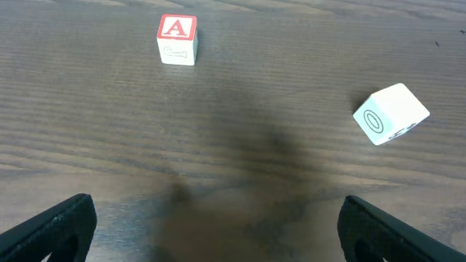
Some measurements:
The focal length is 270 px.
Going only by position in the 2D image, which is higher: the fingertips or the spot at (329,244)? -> The fingertips.
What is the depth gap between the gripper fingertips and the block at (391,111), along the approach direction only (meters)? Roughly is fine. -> 0.10 m.
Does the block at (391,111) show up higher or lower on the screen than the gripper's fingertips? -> Higher.
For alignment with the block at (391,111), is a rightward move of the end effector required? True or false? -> True.
